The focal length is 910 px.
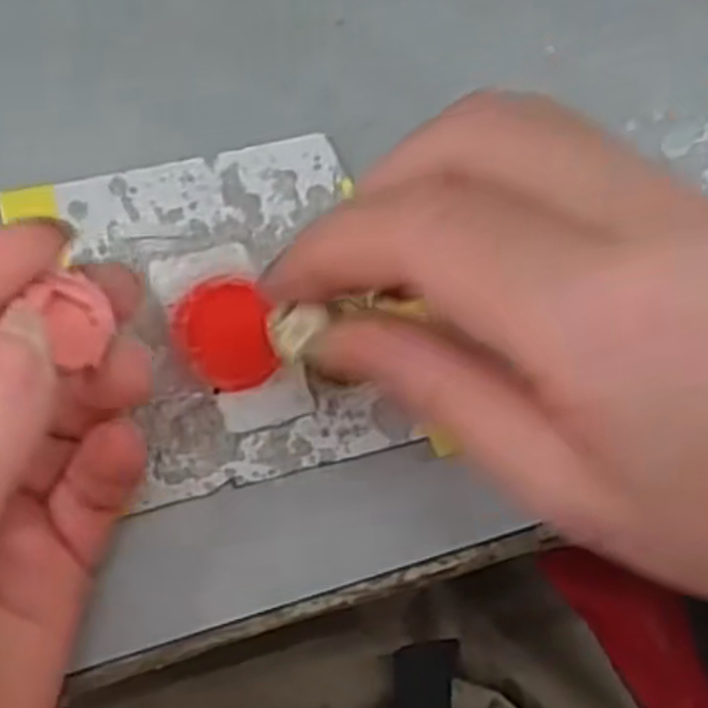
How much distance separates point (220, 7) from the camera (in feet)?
0.859

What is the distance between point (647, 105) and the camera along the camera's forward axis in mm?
300

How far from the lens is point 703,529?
180 millimetres

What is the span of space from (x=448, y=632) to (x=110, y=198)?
22.9 cm

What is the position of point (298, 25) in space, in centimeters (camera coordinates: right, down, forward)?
(-1.8, -9.2, 26.8)

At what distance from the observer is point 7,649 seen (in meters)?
0.187

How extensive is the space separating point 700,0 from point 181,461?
0.702 ft

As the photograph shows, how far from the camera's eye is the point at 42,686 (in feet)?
0.638

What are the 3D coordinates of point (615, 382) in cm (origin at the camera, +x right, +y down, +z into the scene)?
(4.4, 0.6, 17.2)

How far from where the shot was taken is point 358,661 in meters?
0.326

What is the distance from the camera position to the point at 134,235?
243mm

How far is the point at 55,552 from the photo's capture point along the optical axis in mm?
200

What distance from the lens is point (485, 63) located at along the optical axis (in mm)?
286

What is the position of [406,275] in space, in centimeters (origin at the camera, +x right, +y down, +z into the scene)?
(0.8, -1.4, 17.9)
